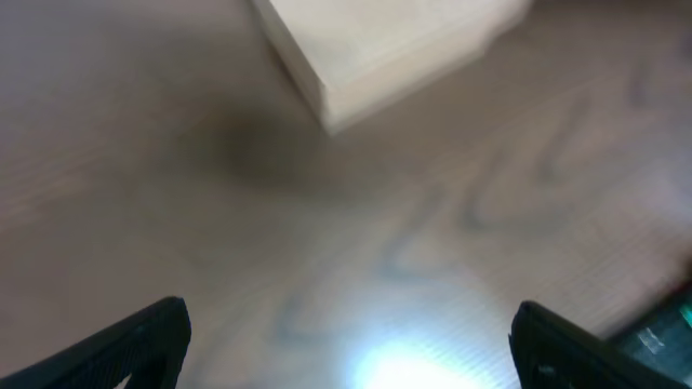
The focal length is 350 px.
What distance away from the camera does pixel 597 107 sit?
373 millimetres

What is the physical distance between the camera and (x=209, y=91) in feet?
1.140

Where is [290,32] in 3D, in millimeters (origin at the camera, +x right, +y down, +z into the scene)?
(-42, -115, 248)

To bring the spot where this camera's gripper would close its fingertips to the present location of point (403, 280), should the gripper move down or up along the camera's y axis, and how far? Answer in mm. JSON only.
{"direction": "down", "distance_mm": 46}

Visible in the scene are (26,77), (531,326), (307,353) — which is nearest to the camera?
(531,326)

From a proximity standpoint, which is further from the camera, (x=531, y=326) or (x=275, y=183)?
(x=275, y=183)

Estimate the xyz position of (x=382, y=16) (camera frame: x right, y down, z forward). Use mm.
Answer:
(24, -130, 254)

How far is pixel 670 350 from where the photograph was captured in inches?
12.48

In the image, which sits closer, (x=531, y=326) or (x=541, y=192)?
(x=531, y=326)

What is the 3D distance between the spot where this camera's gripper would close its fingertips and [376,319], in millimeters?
242

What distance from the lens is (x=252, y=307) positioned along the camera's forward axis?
12.48 inches

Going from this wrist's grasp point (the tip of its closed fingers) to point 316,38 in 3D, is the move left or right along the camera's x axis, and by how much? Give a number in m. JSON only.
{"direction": "left", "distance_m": 0.022}

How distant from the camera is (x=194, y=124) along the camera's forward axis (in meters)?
0.341

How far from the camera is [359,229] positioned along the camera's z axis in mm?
335

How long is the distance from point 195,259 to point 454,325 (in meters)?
0.247

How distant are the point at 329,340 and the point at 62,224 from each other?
0.266 m

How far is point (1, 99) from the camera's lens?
1.090ft

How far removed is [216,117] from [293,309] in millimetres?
199

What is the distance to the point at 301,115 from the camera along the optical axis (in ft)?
1.147

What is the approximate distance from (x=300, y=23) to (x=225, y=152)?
0.148 m

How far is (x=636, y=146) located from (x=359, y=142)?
0.295 m

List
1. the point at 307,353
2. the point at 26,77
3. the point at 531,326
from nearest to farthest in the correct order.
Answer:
1. the point at 531,326
2. the point at 307,353
3. the point at 26,77

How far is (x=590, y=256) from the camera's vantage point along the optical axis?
0.345 m

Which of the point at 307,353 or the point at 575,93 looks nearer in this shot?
the point at 307,353

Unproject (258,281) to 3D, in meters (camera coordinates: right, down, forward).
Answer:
(-0.083, 0.079, 0.321)

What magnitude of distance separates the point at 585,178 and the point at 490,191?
10.4 cm

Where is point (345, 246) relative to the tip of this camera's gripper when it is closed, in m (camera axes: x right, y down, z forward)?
(-0.003, 0.015, 0.236)
